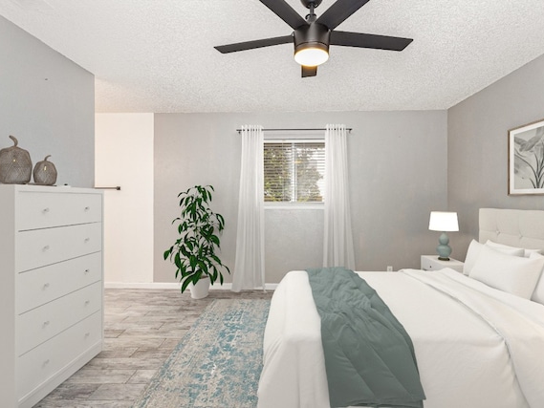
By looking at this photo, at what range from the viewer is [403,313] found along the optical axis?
201cm

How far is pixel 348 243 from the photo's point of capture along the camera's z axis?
179 inches

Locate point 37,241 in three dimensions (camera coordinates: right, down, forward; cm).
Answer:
(-146, 23, 212)

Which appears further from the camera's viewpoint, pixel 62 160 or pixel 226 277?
pixel 226 277

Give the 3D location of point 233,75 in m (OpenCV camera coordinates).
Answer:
(-0.38, -1.31, 3.37)

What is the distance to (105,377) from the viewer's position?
245 cm

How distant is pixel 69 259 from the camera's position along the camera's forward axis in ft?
7.95

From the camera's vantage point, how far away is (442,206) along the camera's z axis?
4580 mm

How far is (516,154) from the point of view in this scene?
3.10 meters

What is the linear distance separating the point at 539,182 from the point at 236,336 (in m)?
3.03

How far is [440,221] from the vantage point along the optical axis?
3.73 meters

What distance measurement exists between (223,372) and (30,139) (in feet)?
7.61

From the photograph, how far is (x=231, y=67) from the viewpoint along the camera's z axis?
3.18 metres

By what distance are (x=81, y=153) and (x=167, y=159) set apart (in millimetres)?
1610

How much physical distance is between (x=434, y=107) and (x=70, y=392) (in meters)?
4.91

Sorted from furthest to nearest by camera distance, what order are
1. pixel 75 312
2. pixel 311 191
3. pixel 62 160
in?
pixel 311 191 > pixel 62 160 > pixel 75 312

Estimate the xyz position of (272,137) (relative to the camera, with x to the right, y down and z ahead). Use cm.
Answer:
(0, -96, 474)

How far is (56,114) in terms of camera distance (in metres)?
2.92

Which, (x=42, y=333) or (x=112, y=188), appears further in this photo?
(x=112, y=188)

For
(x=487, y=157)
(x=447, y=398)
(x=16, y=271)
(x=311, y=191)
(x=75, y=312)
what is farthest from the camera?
(x=311, y=191)

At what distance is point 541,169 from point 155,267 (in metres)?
4.66

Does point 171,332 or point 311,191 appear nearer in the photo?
point 171,332

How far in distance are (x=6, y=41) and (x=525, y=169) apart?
172 inches
